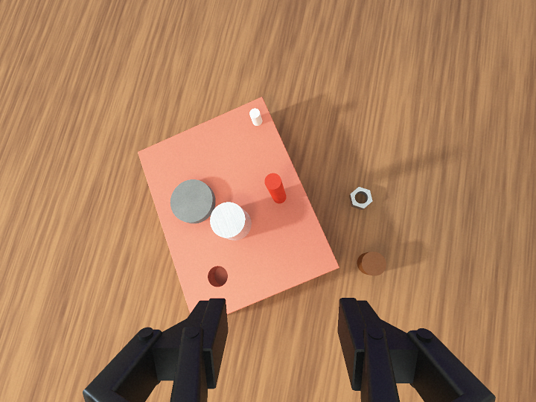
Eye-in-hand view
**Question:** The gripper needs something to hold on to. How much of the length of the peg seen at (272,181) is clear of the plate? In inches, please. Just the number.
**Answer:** 2.2

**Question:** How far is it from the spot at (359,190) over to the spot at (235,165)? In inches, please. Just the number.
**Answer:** 4.9

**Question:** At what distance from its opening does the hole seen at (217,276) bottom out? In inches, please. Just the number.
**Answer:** 0.8

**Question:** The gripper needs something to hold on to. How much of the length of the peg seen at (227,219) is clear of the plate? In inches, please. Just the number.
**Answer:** 1.2

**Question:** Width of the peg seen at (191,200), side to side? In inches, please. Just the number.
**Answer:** 1.6

